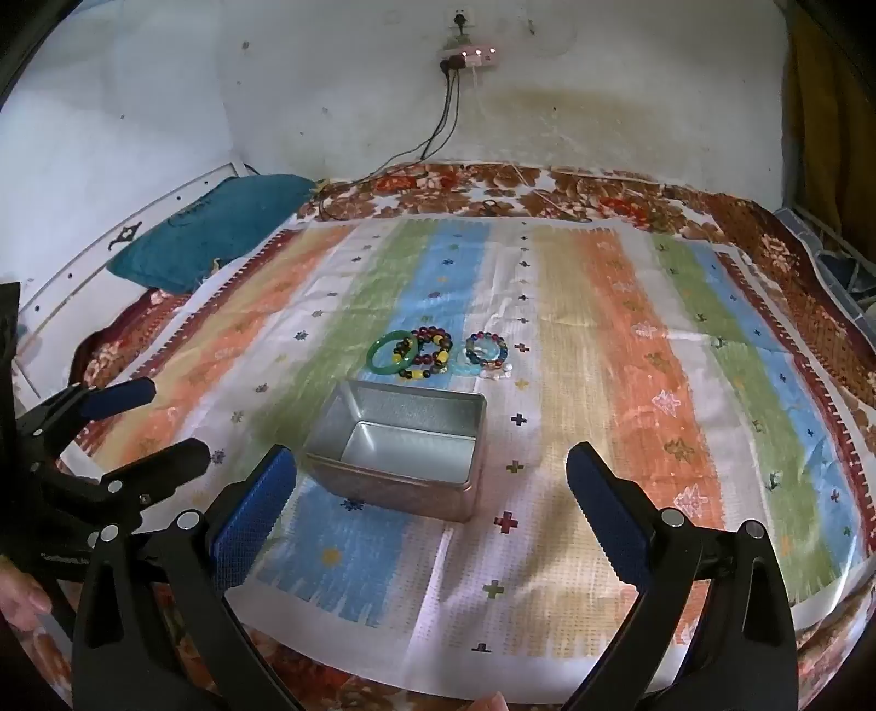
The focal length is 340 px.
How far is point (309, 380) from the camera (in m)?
0.41
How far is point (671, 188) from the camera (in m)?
0.77
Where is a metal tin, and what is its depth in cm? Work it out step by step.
Pixel: (399, 448)
Edge pixels: (386, 507), (403, 385)
Span in pixels = √((403 − 386)² + (507 − 385)²) = 123 px
Actual span ≈ 11.0 cm
Depth = focal length × actual span / span in pixels = 340 × 11.0 / 123 = 30.4 cm
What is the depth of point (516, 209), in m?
0.79
